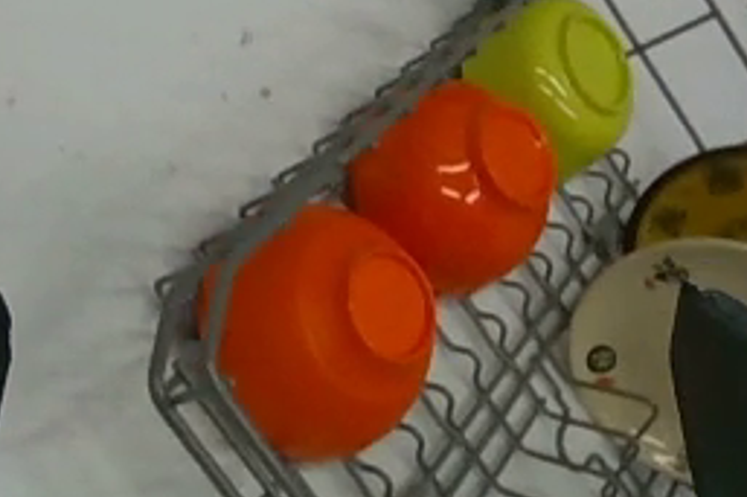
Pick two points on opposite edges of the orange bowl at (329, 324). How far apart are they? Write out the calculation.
Real span ~ 9.0 cm
Edges: (248, 260), (402, 414)
Apparent span = sqrt((402 - 248)**2 + (414 - 260)**2) = 218 px
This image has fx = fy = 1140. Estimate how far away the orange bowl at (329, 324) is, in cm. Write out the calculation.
Depth = focal length * real span / apparent span = 1140 * 9.0 / 218 = 47.1 cm
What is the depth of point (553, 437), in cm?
59.3
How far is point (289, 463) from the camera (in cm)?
47.8
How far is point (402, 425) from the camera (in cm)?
51.7
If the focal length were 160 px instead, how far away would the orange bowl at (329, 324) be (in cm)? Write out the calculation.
Depth = focal length * real span / apparent span = 160 * 9.0 / 218 = 6.6 cm
